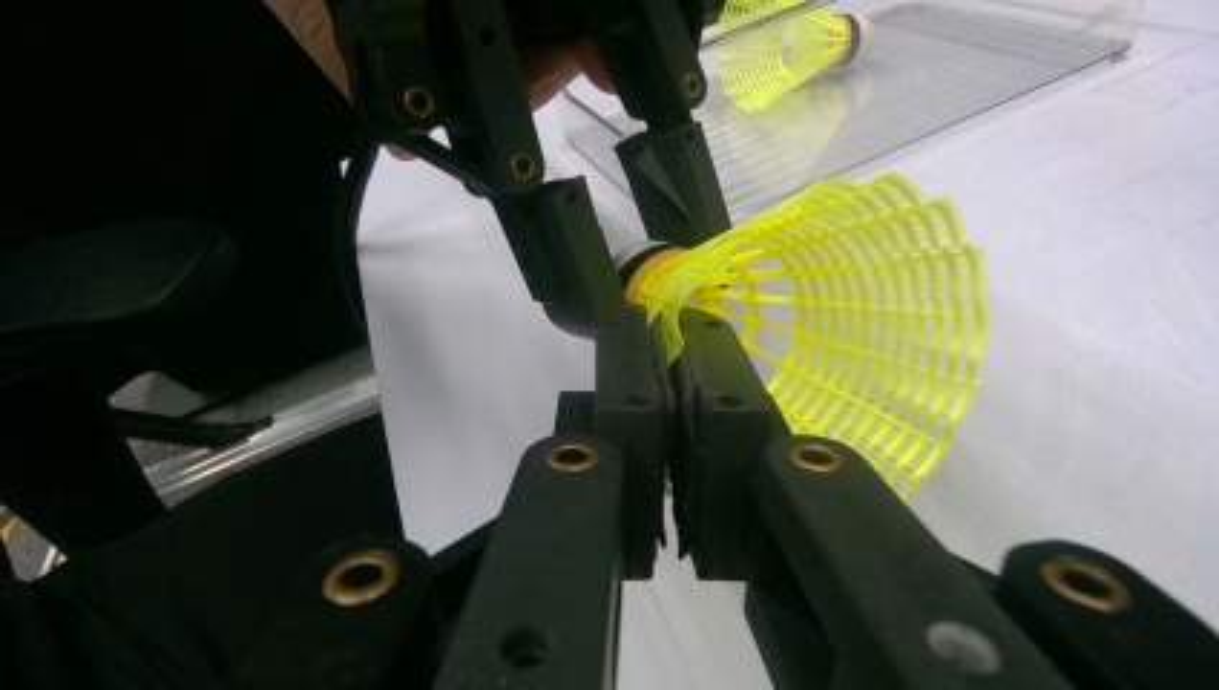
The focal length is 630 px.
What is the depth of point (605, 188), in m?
0.31
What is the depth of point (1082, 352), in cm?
17.8
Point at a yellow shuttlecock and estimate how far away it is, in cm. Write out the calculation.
Location: (794, 44)
Edge pixels: (720, 56), (858, 56)
Apparent size = 858 - 720 = 138 px
Physical size ~ 7.4 cm
Distance = focal length * physical size / apparent size = 630 * 7.4 / 138 = 33.8 cm
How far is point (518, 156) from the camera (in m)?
0.12
